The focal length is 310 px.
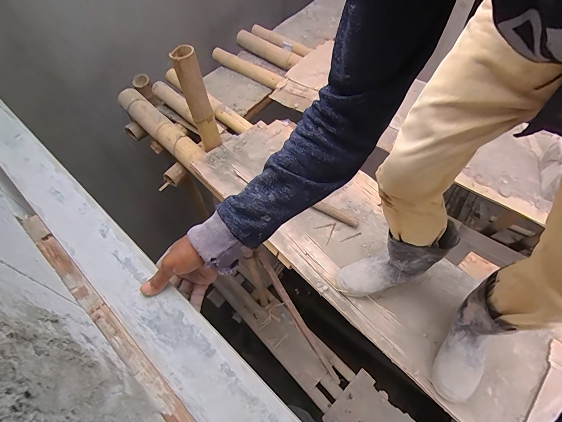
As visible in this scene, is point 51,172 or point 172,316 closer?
point 172,316

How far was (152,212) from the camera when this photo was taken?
7.168 feet

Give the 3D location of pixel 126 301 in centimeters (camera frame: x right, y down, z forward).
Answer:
(-20.7, 12.1, 41.2)

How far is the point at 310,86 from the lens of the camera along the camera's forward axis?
132.4 centimetres

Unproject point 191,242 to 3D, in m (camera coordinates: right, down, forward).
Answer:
(-0.113, 0.039, 0.385)

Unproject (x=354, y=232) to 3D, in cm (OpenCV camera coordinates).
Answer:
(23.5, 6.8, 98.4)

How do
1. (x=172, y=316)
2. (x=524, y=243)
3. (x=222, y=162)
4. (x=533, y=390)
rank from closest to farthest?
1. (x=172, y=316)
2. (x=533, y=390)
3. (x=222, y=162)
4. (x=524, y=243)

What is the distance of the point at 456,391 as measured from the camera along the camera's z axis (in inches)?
27.77

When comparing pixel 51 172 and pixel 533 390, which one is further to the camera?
pixel 533 390

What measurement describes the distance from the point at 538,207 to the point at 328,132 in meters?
1.002

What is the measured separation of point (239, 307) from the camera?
2573mm

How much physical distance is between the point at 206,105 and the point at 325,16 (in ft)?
3.944

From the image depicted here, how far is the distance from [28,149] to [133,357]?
0.468 meters

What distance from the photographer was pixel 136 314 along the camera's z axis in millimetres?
402

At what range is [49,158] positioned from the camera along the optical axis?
0.566 m

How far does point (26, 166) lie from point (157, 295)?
1.199ft

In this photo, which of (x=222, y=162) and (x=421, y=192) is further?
(x=222, y=162)

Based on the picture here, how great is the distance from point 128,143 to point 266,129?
1.205 meters

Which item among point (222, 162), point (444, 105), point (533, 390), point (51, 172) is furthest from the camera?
point (222, 162)

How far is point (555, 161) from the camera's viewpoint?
1.005 metres

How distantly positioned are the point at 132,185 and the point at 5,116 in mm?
1463

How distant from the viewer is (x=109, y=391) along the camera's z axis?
26.5 cm

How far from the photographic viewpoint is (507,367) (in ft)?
2.571
